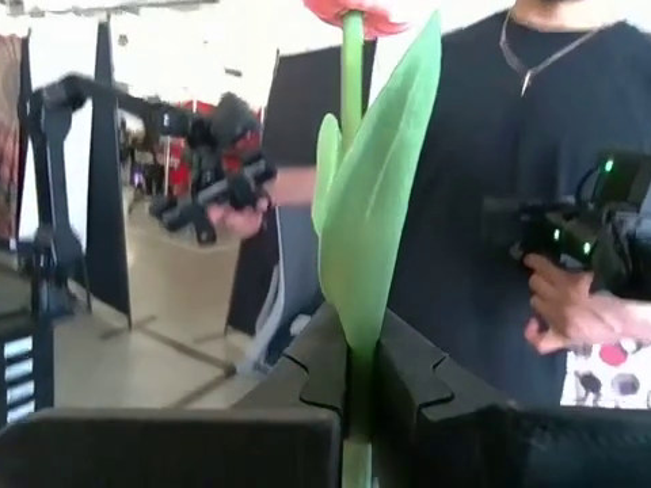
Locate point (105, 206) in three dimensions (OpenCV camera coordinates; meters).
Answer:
(-1.299, -0.220, 2.542)

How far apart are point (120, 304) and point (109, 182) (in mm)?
810

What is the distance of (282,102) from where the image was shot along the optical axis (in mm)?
2162

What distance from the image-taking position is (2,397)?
73.5 centimetres

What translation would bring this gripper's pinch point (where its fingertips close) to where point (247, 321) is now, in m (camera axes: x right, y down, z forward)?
(-0.485, 0.455, 2.552)

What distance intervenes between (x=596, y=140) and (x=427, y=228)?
21.3 centimetres

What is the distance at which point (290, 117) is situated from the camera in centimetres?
212.9

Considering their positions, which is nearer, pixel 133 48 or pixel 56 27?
pixel 56 27

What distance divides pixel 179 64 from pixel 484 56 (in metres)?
3.472

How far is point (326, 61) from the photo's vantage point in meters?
2.054

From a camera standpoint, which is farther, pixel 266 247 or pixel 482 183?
pixel 266 247

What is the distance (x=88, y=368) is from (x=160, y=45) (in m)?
2.545

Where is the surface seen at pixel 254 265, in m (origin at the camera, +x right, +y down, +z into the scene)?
(-0.424, 0.124, 2.592)

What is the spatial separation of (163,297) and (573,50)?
11.115ft

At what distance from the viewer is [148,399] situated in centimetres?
216.2

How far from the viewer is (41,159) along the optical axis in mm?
742

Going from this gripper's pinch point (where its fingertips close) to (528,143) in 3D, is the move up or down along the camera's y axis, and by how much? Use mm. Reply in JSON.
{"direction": "up", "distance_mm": 140}

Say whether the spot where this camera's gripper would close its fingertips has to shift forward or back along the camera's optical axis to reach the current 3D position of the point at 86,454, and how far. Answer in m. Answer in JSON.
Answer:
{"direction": "back", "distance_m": 0.076}

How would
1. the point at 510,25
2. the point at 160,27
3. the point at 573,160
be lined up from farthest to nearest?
the point at 160,27
the point at 510,25
the point at 573,160

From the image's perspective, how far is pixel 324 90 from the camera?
2.039 m

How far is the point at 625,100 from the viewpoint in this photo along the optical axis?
49.9 cm

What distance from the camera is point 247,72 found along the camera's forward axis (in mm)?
3405

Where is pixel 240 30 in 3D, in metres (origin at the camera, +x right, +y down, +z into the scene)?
(-0.657, -1.648, 3.369)

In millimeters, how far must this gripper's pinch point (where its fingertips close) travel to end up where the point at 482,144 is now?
495

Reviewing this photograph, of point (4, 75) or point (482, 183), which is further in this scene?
point (4, 75)

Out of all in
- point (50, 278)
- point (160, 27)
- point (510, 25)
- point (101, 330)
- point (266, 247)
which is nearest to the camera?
point (510, 25)

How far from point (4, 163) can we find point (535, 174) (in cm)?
358.2
